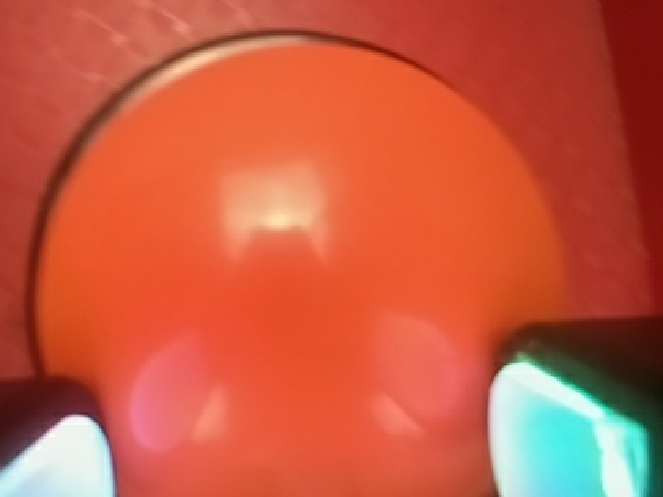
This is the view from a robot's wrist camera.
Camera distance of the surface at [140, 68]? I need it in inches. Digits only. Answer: 3.5
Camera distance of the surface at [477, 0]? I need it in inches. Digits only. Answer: 4.0
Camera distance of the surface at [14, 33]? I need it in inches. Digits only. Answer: 3.3
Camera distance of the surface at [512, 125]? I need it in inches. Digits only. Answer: 4.1
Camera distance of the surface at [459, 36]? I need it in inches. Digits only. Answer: 4.0
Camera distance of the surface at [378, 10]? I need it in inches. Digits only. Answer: 3.9
